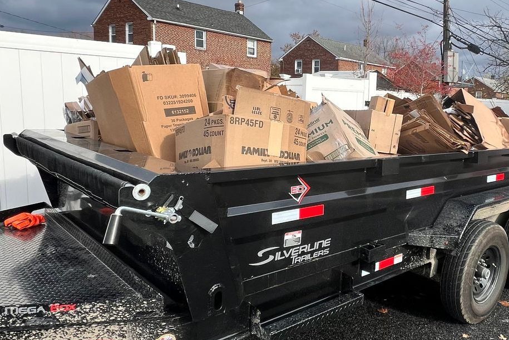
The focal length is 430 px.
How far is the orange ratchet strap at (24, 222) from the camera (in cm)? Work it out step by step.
Opposite edges: (5, 227), (43, 215)
True span ≈ 27.3 cm
Span in pixels = √((43 - 5)² + (227 - 215)²) = 40 px
Distance = focal length × true span / span in pixels = 430 × 27.3 / 40 = 293.5 cm
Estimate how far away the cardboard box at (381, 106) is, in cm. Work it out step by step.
Opposite edges: (369, 101), (393, 107)
True span ≈ 19.8 cm
Span in pixels = √((393 - 369)² + (107 - 101)²) = 25 px
Distance = focal length × true span / span in pixels = 430 × 19.8 / 25 = 340.6 cm
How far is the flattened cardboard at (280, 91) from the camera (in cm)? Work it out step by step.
Opposite edges: (265, 89), (298, 96)
True span ≈ 26.1 cm
Span in pixels = √((298 - 265)² + (96 - 89)²) = 34 px
Distance = focal length × true span / span in pixels = 430 × 26.1 / 34 = 330.1 cm
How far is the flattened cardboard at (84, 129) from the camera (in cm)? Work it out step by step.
Opposite edges: (64, 128), (99, 132)
True span ≈ 25.7 cm
Span in pixels = √((99 - 64)² + (132 - 128)²) = 35 px
Distance = focal length × true span / span in pixels = 430 × 25.7 / 35 = 315.7 cm
